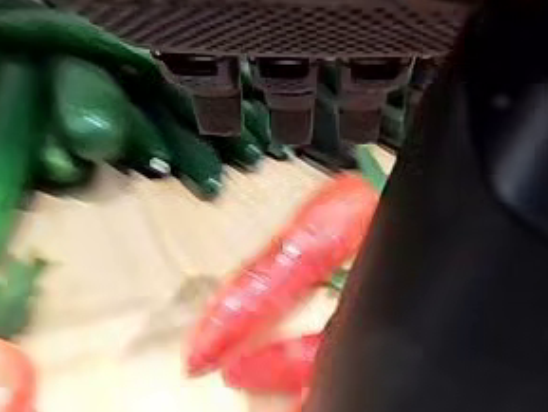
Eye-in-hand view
Q1. Depth of the point at (292,190) from the viewer? Report lengths in centimetres.
A1. I'd estimate 35.4 centimeters.

Q2. Who's farther from the camera here, the point at (95,251) or the point at (347,52)?
A2. The point at (95,251) is deeper.

Q3. Can you tell how far the point at (226,221) is from the camera? Report lengths in centimetres.
A3. Depth: 32.2 centimeters.

